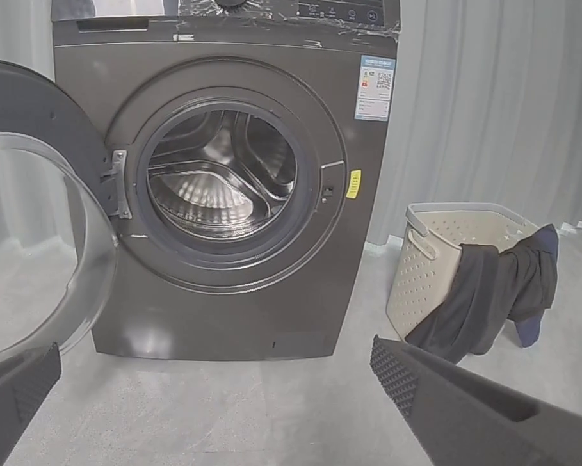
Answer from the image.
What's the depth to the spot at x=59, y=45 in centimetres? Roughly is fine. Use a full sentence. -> Measured from the camera, the spot at x=59, y=45 is 39 cm away.
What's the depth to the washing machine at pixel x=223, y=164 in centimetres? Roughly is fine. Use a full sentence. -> Measured from the camera, the washing machine at pixel x=223, y=164 is 86 cm away.
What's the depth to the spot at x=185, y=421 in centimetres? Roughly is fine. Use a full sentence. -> Measured from the camera, the spot at x=185, y=421 is 64 cm away.
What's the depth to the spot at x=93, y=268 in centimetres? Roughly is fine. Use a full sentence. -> Measured from the camera, the spot at x=93, y=268 is 44 cm away.
